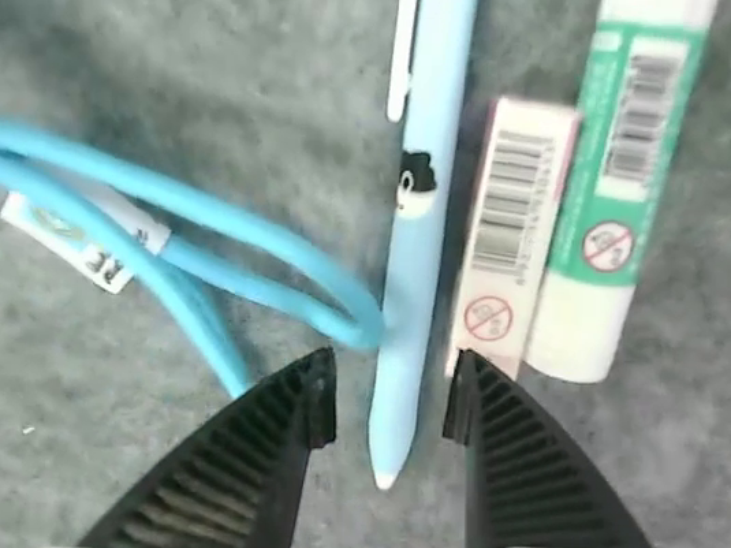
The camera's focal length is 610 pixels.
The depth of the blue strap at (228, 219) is 0.123 meters.
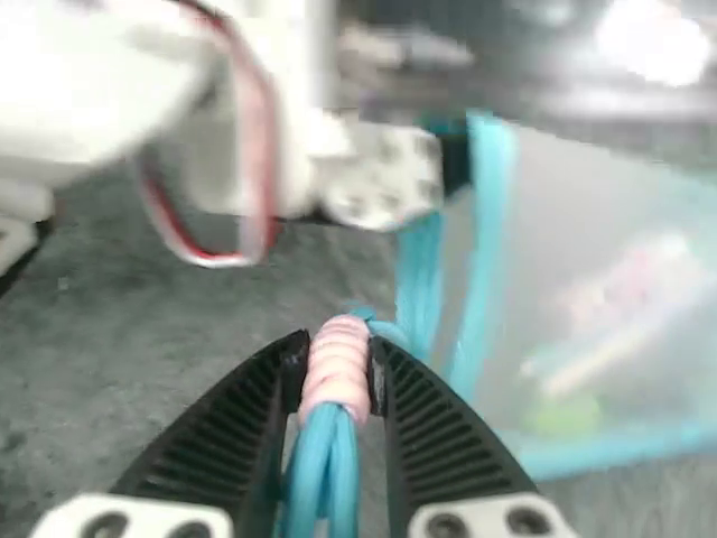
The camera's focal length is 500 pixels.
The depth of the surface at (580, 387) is 0.257 meters.
